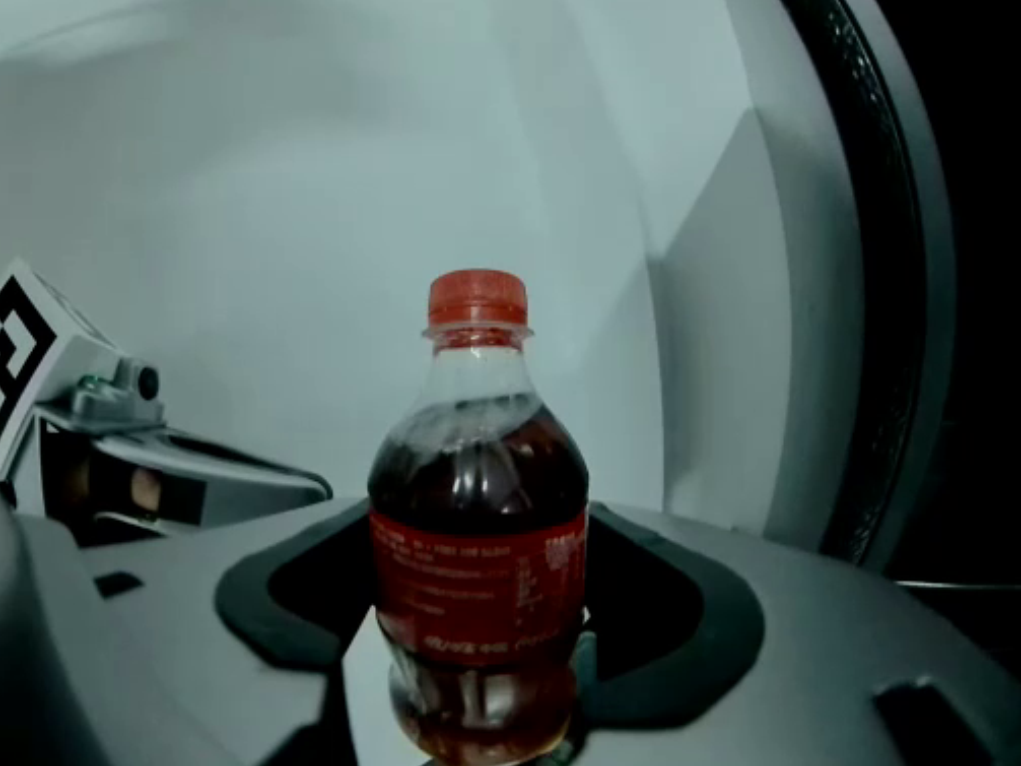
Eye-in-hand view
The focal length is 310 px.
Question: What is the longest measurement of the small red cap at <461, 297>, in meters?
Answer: Around 0.027 m.

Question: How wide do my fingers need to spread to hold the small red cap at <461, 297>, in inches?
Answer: Around 0.5 in.

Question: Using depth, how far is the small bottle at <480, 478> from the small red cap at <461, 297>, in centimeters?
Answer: Around 4.5 cm.

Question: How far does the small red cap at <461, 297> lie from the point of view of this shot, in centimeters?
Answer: Around 7.9 cm.

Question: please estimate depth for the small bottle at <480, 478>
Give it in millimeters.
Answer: Around 61 mm.

